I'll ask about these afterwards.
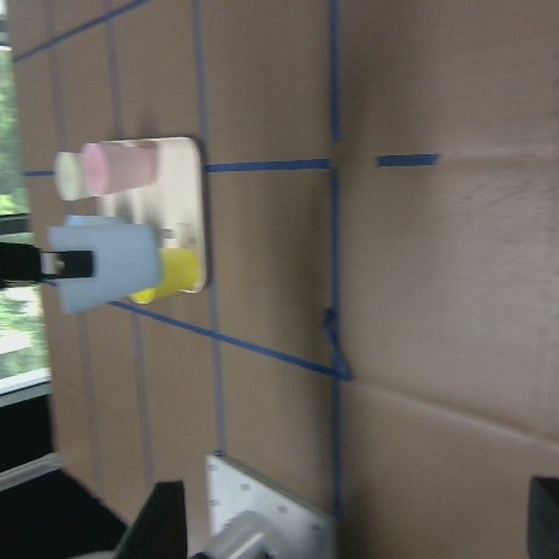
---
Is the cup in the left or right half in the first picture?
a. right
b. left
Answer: b
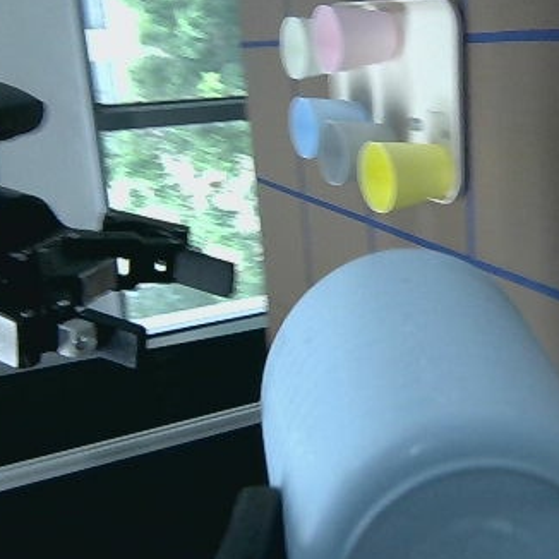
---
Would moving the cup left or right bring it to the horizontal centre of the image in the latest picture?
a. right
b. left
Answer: b
